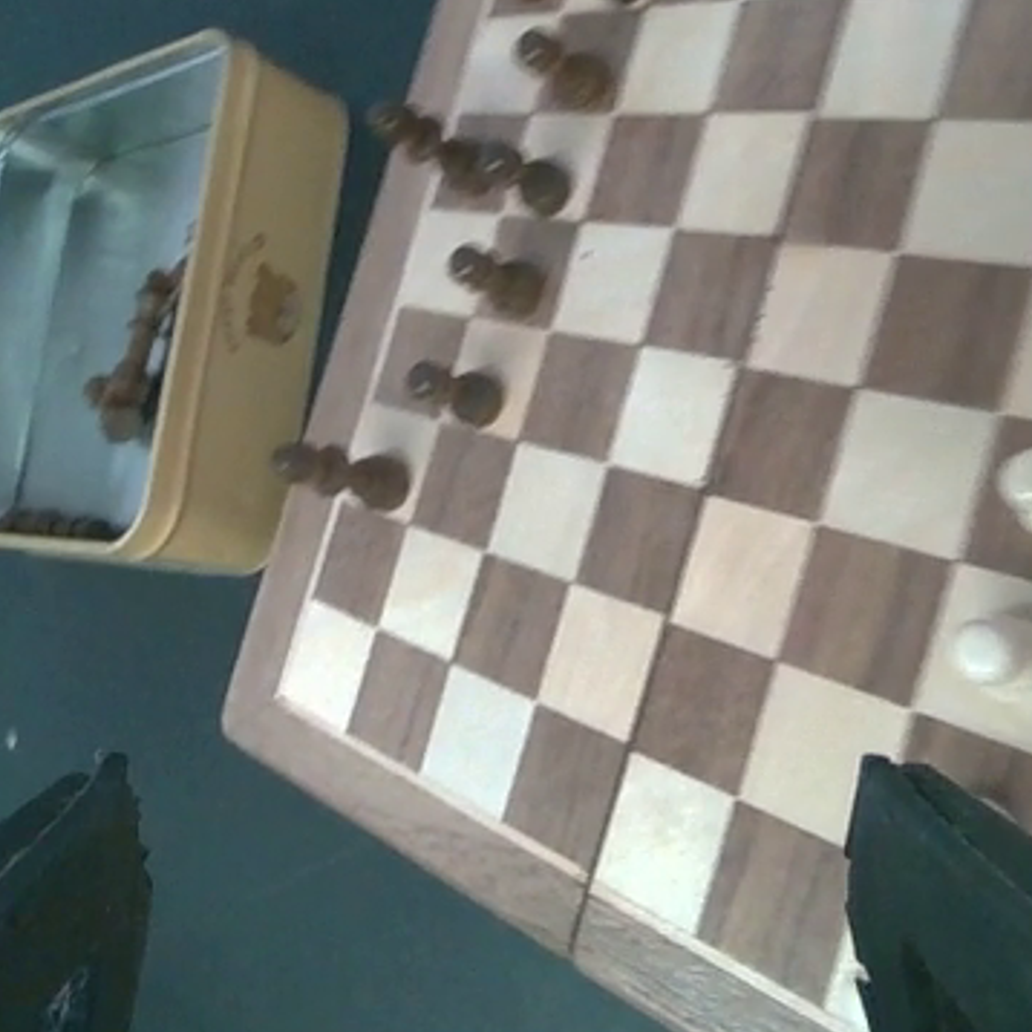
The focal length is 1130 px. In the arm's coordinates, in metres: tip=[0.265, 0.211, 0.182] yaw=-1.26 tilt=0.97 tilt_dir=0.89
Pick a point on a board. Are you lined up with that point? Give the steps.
Board: at (612, 661)
Spot straight below the gripper: (1004, 806)
Gap right in the image ≈ -0.084 m
Gap up in the image ≈ 0.032 m
Image right, in the arm's axes = (cos(yaw), sin(yaw)) = (cos(-1.26), sin(-1.26)) = (0.306, -0.952)
Image up, in the arm's axes = (-sin(yaw), cos(yaw)) = (0.952, 0.306)
Move = gap right · image right + gap up · image up = -0.084 · (0.306, -0.952) + 0.032 · (0.952, 0.306) = (0.005, 0.090) m
New position = tip + move = (0.265, 0.211) + (0.005, 0.090) = (0.270, 0.301) m
Distance to move = √(0.005² + 0.090²) = 0.090 m
Lined up (within 0.02 m)? 0.090 ≥ 0.02, so no
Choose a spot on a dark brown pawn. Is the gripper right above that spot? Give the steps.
Dark brown pawn: at (465, 393)
Spot straight below the gripper: (1004, 806)
Gap right in the image ≈ -0.120 m
Gap up in the image ≈ 0.105 m
Image right, in the arm's axes = (cos(yaw), sin(yaw)) = (cos(-1.26), sin(-1.26)) = (0.306, -0.952)
Image up, in the arm's axes = (-sin(yaw), cos(yaw)) = (0.952, 0.306)
Move = gap right · image right + gap up · image up = -0.120 · (0.306, -0.952) + 0.105 · (0.952, 0.306) = (0.063, 0.146) m
New position = tip + move = (0.265, 0.211) + (0.063, 0.146) = (0.328, 0.357) m
Distance to move = √(0.063² + 0.146²) = 0.159 m
Lined up (within 0.02 m)? 0.159 ≥ 0.02, so no
